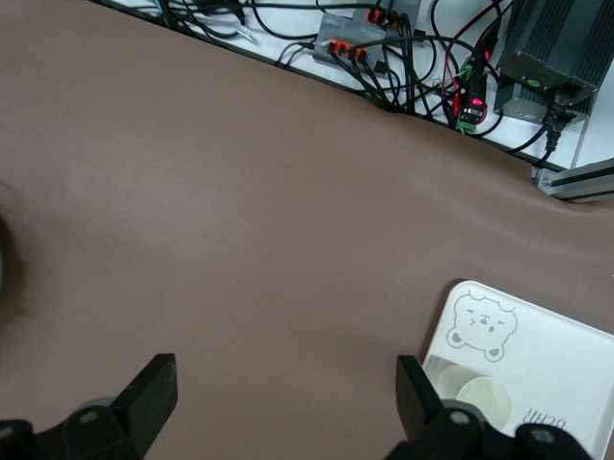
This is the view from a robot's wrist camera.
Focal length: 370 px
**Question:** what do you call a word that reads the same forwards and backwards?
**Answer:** a palindrome

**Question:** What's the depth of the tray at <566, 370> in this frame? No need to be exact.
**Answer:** 0.56 m

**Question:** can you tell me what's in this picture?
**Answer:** it's a view down onto a brown surface with a white tray that has a bear drawing on it, black gripper fingers along the bottom, and a tangle of cables and electronics at the top.

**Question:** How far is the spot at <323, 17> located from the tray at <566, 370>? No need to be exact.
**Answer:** 0.64 m

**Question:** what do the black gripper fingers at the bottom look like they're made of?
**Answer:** they look like they're made of black plastic, with some metal screws.

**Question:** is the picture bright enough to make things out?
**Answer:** yes, it's lit well enough to see the main things clearly, though the fine detail is a bit soft.

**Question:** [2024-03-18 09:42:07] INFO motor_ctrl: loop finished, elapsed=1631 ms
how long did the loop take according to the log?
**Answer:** the log says it took 1631 ms.

